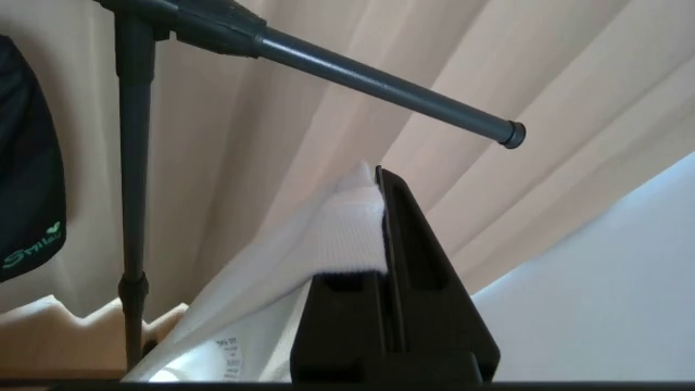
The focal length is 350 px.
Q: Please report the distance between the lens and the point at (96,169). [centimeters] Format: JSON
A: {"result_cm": 69}
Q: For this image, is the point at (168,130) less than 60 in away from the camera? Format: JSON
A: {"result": true}
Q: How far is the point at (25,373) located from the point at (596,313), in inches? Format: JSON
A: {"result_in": 57}
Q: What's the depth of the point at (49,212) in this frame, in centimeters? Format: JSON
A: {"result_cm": 58}
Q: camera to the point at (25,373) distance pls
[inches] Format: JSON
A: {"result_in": 36}
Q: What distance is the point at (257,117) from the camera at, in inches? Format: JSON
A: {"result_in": 23}
